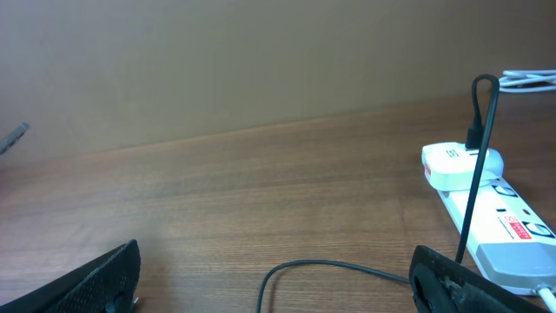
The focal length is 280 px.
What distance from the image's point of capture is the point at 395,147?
441mm

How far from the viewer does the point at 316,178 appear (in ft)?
1.370

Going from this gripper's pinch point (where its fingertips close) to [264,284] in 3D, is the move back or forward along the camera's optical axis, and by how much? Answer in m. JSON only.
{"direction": "forward", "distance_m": 0.181}

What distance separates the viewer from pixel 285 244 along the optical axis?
320 millimetres

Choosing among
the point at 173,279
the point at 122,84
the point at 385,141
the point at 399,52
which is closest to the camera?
the point at 173,279

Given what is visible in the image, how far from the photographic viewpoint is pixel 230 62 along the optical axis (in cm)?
57.0

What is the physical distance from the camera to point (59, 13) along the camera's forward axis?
558 millimetres

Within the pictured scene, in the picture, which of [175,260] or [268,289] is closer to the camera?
[268,289]

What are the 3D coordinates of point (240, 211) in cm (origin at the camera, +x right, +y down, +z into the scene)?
(-4.8, 7.8, 39.0)

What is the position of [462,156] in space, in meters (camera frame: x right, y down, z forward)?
(0.195, 0.001, 0.292)

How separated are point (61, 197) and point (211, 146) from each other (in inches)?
12.21

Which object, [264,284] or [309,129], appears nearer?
[264,284]

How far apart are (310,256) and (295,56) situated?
0.391 meters

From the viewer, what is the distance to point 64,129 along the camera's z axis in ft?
2.323

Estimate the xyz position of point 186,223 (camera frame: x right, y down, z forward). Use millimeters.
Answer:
(-125, 95, 396)

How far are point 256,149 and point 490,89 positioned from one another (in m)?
0.457

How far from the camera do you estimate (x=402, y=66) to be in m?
0.534

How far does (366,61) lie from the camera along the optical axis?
538 mm

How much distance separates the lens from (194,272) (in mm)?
315

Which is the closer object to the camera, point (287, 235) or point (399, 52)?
point (287, 235)

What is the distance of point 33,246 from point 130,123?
1.080 feet

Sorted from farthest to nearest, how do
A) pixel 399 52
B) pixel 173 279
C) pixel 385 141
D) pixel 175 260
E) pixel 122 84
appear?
pixel 122 84, pixel 399 52, pixel 385 141, pixel 175 260, pixel 173 279

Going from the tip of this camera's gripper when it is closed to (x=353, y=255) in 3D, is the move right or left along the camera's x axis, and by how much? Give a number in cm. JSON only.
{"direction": "right", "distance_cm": 8.0}

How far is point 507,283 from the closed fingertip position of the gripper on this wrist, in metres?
0.230

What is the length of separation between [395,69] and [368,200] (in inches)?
12.24

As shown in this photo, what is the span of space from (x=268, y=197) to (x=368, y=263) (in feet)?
0.556

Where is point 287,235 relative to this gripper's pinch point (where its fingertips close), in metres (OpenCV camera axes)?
(0.014, 0.059, 0.239)
